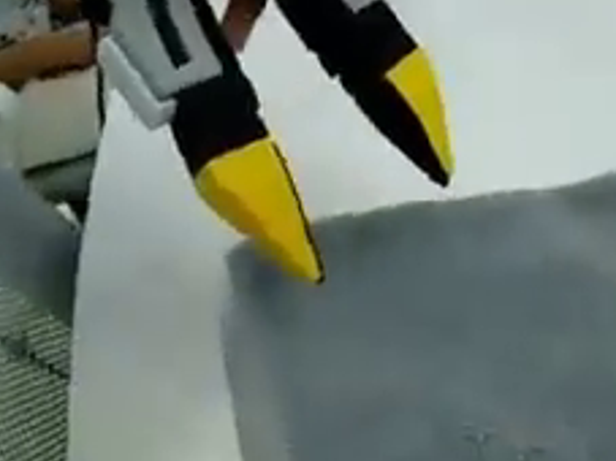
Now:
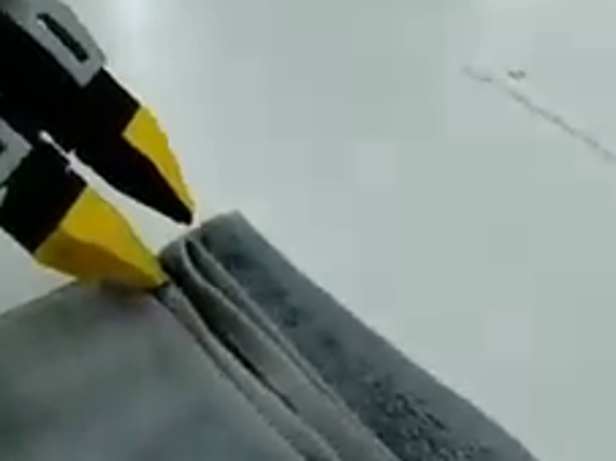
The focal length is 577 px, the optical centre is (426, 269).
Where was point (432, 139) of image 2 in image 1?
out of view
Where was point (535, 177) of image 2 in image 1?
out of view
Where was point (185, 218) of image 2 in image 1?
moved
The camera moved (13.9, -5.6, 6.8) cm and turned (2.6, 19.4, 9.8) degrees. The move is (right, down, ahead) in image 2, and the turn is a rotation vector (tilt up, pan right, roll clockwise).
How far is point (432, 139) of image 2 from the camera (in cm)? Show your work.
Same point in image 1: out of view, so can't triangulate
Estimated depth: about 33.9 cm
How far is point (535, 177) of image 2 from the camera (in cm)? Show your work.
Same point in image 1: out of view, so can't triangulate
Estimated depth: about 32.2 cm
